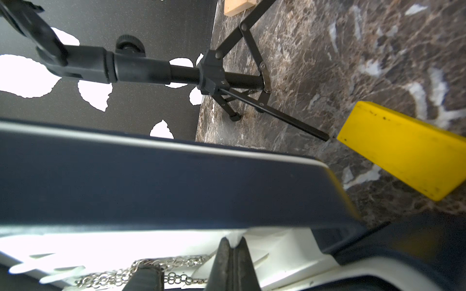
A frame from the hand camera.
Hey, is the yellow block at pixel [416, 150] within 5.9 centimetres of your fingertips right now? Return a boolean.
False

How far forward, along the gripper's axis, is the black folding tripod stand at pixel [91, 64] from the tips of the jaws? (Unit: centimetres) Leave out the unit.
5.9

The black folding tripod stand, left or right of the fingertips, and how much? (Unit: centimetres)
left: 9.5

